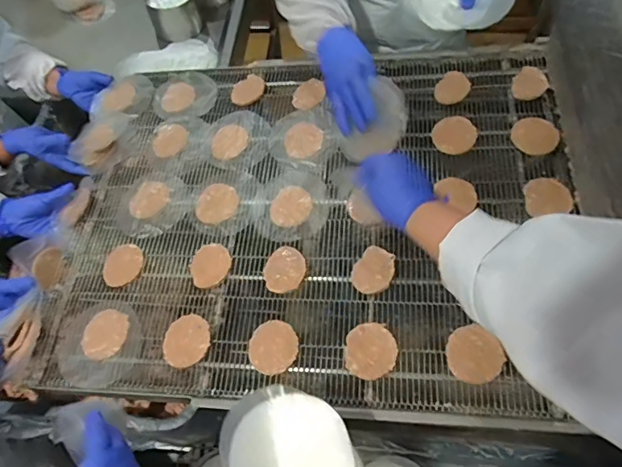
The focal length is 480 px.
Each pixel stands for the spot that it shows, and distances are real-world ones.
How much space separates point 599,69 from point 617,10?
0.214 ft

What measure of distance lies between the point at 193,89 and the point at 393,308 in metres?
0.559

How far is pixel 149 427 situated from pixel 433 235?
0.533 metres

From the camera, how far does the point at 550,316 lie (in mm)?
378

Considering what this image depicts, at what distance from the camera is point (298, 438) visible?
49.2cm

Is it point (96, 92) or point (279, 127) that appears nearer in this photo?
point (279, 127)

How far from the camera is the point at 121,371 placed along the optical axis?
0.654 meters

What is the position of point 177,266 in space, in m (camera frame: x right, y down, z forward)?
(-0.202, 0.051, 0.725)

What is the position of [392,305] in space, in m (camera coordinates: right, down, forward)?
(0.109, 0.097, 0.644)

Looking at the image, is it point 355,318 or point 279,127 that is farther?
point 279,127

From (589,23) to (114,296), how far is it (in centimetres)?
75.3

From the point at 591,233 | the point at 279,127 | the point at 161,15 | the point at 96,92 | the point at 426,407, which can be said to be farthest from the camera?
the point at 161,15

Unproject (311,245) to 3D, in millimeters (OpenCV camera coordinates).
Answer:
(0, 18, 708)

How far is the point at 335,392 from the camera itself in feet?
1.984

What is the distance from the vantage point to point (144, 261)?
738 mm

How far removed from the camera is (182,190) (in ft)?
2.600

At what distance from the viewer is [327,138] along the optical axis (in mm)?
805

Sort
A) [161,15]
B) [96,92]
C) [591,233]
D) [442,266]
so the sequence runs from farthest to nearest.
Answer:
[161,15]
[96,92]
[442,266]
[591,233]

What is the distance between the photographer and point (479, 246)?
463 millimetres

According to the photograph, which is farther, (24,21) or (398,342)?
(24,21)

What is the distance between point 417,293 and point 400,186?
6.67 inches

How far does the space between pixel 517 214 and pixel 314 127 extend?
1.159 feet

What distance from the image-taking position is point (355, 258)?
692mm
